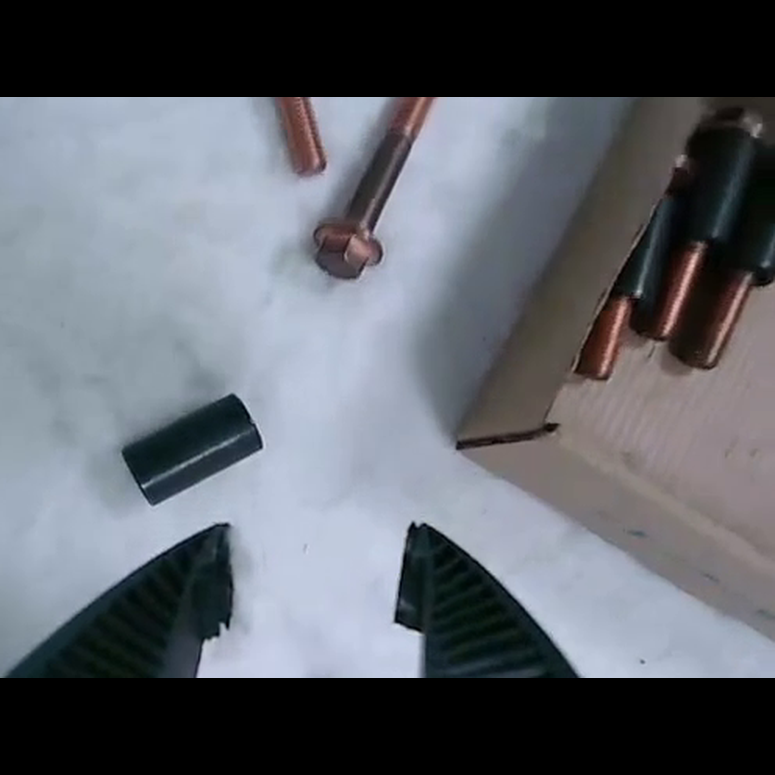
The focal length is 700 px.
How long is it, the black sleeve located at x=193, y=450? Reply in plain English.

I'd say 3.3cm.

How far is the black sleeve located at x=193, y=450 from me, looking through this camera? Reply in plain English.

Around 18.3cm.

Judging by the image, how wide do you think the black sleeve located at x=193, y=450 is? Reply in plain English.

Somewhere near 1.7cm.

